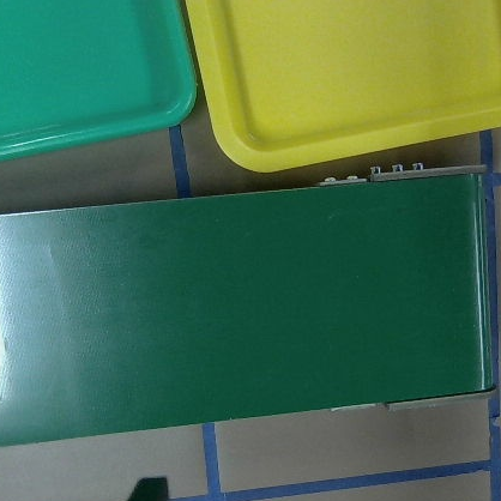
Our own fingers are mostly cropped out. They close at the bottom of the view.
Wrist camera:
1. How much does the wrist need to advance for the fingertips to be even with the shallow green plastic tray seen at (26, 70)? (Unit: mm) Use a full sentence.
The fingertips would come level with the shallow green plastic tray seen at (26, 70) after a forward move of 257 mm.
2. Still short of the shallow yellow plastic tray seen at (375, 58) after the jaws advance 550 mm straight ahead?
nope
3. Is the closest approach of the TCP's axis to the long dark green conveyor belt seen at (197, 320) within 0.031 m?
nope
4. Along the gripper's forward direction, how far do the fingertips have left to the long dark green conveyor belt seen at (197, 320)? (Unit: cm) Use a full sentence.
For the fingertips to be even with the long dark green conveyor belt seen at (197, 320), the arm must advance 20.8 cm.
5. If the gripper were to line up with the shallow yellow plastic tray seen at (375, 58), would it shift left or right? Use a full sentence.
In this image, the shallow yellow plastic tray seen at (375, 58) sits on the gripper's right.
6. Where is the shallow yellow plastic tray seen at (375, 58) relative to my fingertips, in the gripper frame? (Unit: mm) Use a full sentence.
Measured from the fingertips in the end effector's frame, the shallow yellow plastic tray seen at (375, 58) lies 49 mm right, 198 mm up and 280 mm forward.
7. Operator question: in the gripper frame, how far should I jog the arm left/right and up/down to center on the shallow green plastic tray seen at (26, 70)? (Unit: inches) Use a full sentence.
To center the shallow green plastic tray seen at (26, 70) on the tool axis, the gripper moves 8.0 in left and 7.2 in up.
